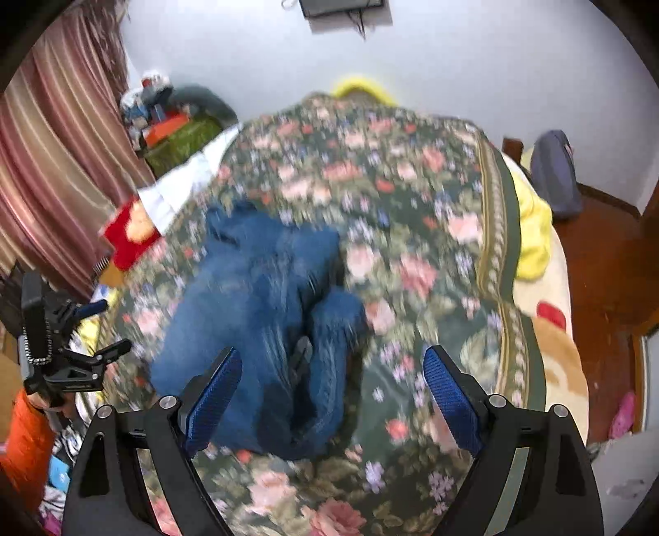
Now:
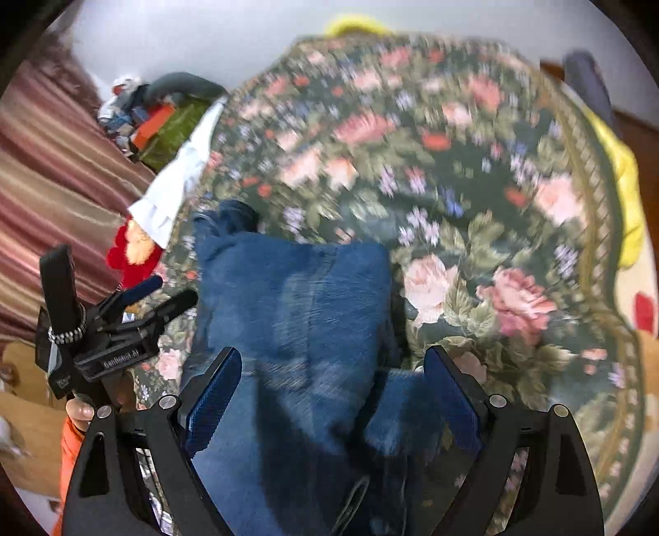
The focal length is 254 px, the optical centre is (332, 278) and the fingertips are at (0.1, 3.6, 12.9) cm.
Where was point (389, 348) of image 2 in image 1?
[331, 286]
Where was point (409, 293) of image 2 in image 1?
[348, 263]
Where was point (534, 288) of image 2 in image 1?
[427, 265]
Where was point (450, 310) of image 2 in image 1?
[373, 275]
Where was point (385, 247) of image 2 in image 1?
[338, 235]
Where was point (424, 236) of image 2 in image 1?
[363, 234]
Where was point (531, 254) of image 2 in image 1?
[429, 248]
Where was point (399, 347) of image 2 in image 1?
[338, 289]
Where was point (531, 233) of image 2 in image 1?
[436, 243]
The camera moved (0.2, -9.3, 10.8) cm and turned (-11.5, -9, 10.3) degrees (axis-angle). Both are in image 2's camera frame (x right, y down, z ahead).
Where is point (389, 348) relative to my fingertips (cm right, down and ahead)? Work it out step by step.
In image 1: (331, 286)
Lens distortion: small
With the camera's turn undone = (331, 286) rotated by (11.5, 9, -10.3) degrees = (368, 231)
Disparity in y = 231 - 348 = -117 px
Pixels from centre = 231 - 278 = -47 px
Depth = (focal length * move down - pixels from centre * move ahead) / disparity = (254 * (-9.3) - (-47) * 10.8) / (-117) = (-2362.2 - (-507.6)) / (-117) = -1854.6 / (-117) = 15.9 cm
Right of the camera ~ 3.7 cm
Down from the camera ~ 4.5 cm
Offset = (right, down, depth) - fingertips = (3.7, 4.5, 15.9) - (0.1, 3.6, 12.9) = (3.6, 0.9, 3.0) cm
Between the fingers? no
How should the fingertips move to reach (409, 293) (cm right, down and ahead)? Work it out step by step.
In image 1: (348, 263)
Lens distortion: small
With the camera's turn undone = (348, 263) rotated by (11.5, 9, -10.3) degrees = (382, 203)
Disparity in y = 203 - 293 = -90 px
Pixels from centre = 203 - 278 = -75 px
Depth = (focal length * move down - pixels from centre * move ahead) / disparity = (254 * (-9.3) - (-75) * 10.8) / (-90) = (-2362.2 - (-810)) / (-90) = -1552.2 / (-90) = 17.2 cm
Right of the camera ~ 5.4 cm
Down from the camera ~ 1.0 cm
Offset = (right, down, depth) - fingertips = (5.4, 1.0, 17.2) - (0.1, 3.6, 12.9) = (5.3, -2.6, 4.3) cm
Between the fingers? no
